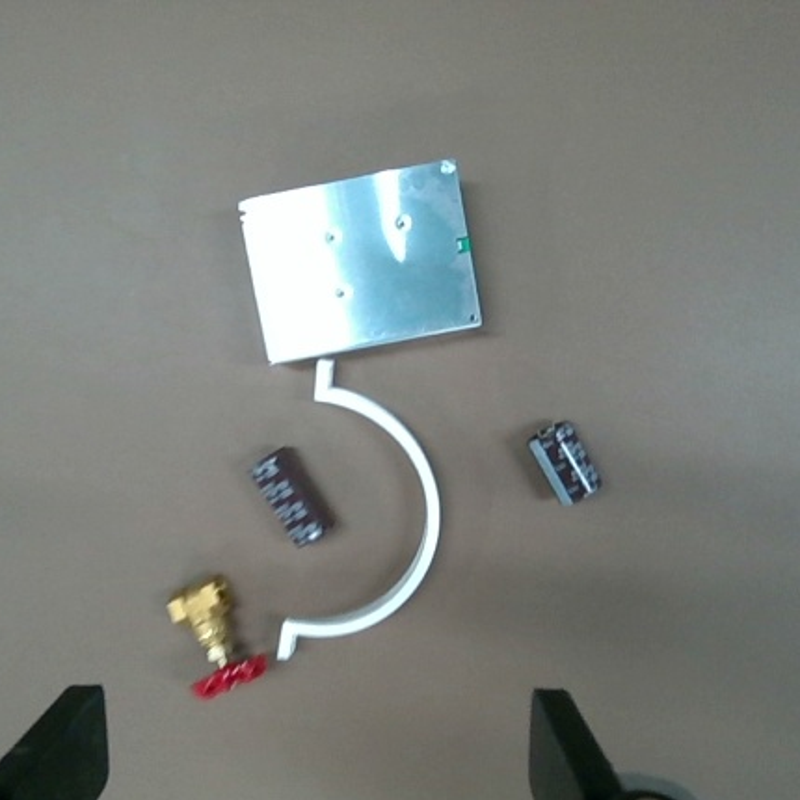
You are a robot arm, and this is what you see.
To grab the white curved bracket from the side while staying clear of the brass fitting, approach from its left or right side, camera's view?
right

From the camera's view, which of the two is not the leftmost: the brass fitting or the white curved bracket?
the white curved bracket

